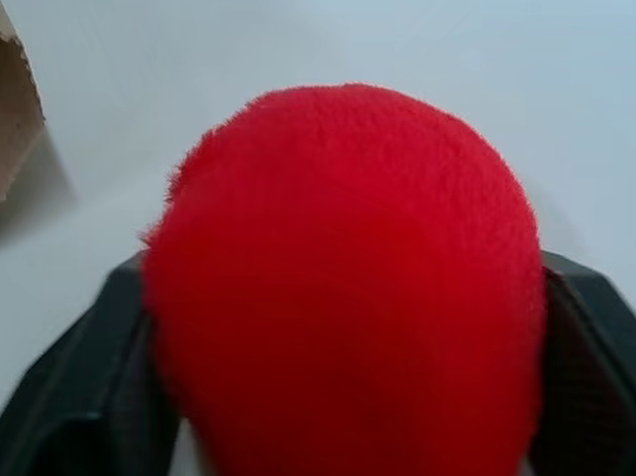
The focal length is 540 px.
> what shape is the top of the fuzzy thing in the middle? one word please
round
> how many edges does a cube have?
it has 12 edges
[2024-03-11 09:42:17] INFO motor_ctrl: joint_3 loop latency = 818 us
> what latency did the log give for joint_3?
the log gives a joint_3 loop latency of 818 us.
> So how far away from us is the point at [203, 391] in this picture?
2.5 inches
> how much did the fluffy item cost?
can't tell from the photo
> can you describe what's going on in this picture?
a fuzzy red object fills the middle of the view, with dark gripper fingers on either side of it. it's over a plain pale surface, and a bit of something brown with a rough edge pokes in at the top left.
